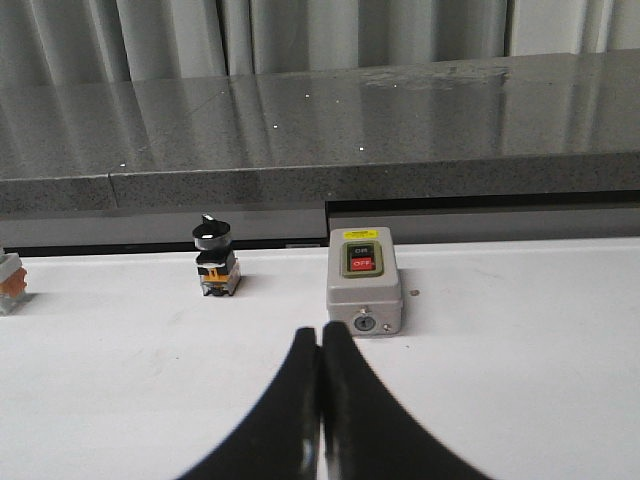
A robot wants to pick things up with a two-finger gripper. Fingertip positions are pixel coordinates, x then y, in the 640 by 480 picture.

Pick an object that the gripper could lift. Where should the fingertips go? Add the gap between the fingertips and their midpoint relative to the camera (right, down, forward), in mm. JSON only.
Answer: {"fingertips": [[184, 253], [244, 249]], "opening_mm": 56, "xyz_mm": [-95, 21, 457]}

